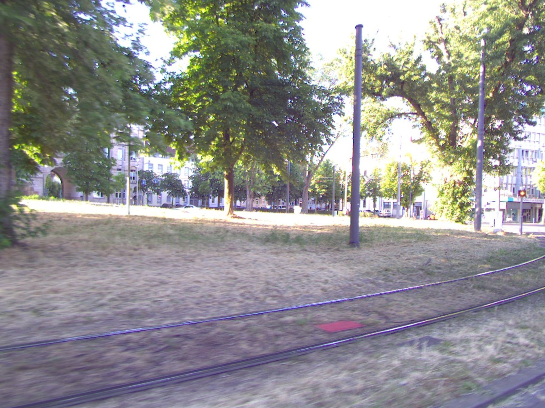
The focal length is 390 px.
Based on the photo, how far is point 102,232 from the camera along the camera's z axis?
36.6ft

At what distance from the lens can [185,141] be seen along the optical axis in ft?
58.1

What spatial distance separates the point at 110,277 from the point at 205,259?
2.27 metres

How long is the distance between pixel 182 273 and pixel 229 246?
3.08 m

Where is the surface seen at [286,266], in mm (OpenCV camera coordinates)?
(294, 1280, 8366)

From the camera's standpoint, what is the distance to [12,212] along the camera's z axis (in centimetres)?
729

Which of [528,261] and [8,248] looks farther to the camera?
[528,261]

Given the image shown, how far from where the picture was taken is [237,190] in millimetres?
76541

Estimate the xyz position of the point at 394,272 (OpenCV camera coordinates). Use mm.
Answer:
(2756, 1504, 8969)

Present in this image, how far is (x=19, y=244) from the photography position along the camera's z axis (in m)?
7.86

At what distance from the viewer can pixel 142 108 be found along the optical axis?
736cm

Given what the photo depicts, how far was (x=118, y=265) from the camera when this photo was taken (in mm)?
7265

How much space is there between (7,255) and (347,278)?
258 inches

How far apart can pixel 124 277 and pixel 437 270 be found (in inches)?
288

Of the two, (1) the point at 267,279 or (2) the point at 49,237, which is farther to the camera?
(2) the point at 49,237

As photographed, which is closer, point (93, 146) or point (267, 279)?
point (267, 279)

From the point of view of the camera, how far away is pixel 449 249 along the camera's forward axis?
41.8ft

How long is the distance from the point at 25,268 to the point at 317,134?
14.9 meters

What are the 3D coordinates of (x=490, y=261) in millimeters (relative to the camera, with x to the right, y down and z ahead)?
(6507, 1645, 11880)

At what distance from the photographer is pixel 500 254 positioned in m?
13.4

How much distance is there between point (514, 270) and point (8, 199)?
11.2 meters

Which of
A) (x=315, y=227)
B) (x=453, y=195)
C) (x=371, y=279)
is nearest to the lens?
(x=371, y=279)

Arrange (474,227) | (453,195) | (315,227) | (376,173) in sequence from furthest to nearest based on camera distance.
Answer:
(376,173), (453,195), (474,227), (315,227)
